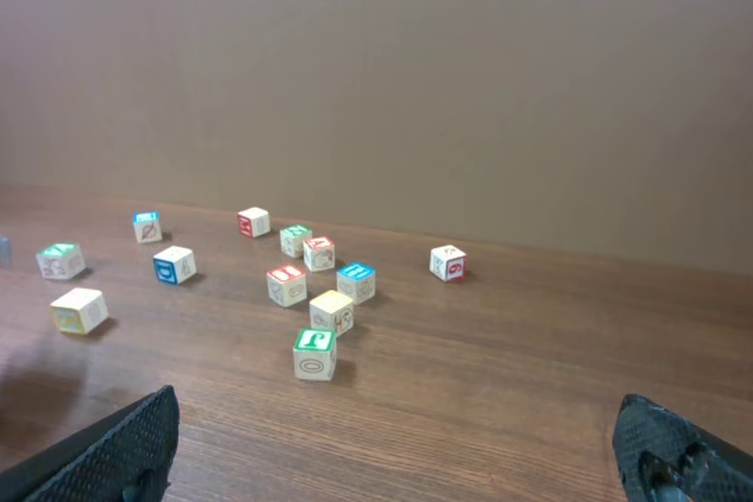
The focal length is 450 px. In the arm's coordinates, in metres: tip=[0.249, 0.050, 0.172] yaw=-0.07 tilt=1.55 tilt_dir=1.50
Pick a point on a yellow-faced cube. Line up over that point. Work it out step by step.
Yellow-faced cube: at (332, 306)
Where the gripper would land: below the picture
Error right in the picture ≈ -0.056 m
Error up in the picture ≈ 0.282 m
Picture right, in the arm's axes = (cos(yaw), sin(yaw)) = (cos(-0.07), sin(-0.07)) = (0.998, -0.070)
Picture up, in the arm's axes = (-sin(yaw), cos(yaw)) = (0.070, 0.998)
Move = error right × picture right + error up × picture up = -0.056 × (0.998, -0.070) + 0.282 × (0.070, 0.998) = (-0.036, 0.285) m
New position = tip + move = (0.249, 0.050) + (-0.036, 0.285) = (0.213, 0.335) m
Length of the move = √((-0.036)² + 0.285²) = 0.287 m
Lined up before the move (within 0.02 m)? 0.287 ≥ 0.02, so no
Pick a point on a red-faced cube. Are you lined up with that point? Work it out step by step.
Red-faced cube: at (446, 257)
Where the gripper would land: below the picture
Error right in the picture ≈ 0.060 m
Error up in the picture ≈ 0.393 m
Picture right, in the arm's axes = (cos(yaw), sin(yaw)) = (cos(-0.07), sin(-0.07)) = (0.998, -0.070)
Picture up, in the arm's axes = (-sin(yaw), cos(yaw)) = (0.070, 0.998)
Move = error right × picture right + error up × picture up = 0.060 × (0.998, -0.070) + 0.393 × (0.070, 0.998) = (0.087, 0.388) m
New position = tip + move = (0.249, 0.050) + (0.087, 0.388) = (0.336, 0.438) m
Length of the move = √(0.087² + 0.388²) = 0.398 m
Lined up (within 0.02 m)? 0.398 ≥ 0.02, so no
